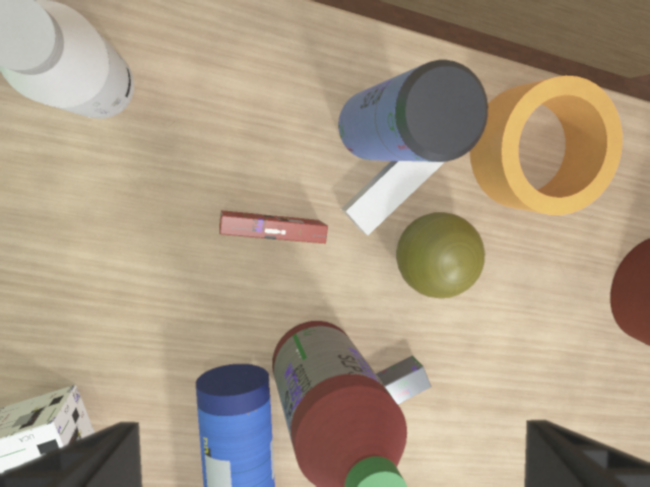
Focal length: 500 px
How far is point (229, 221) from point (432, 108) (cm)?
~15.9 cm

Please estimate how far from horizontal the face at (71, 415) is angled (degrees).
~90 deg

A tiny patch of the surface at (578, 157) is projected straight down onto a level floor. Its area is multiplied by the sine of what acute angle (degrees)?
~0 deg

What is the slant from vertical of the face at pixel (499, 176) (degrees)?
~0 deg

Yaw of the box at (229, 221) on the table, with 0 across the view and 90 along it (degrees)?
~7 deg

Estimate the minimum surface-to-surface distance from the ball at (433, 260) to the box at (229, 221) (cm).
~5.7 cm

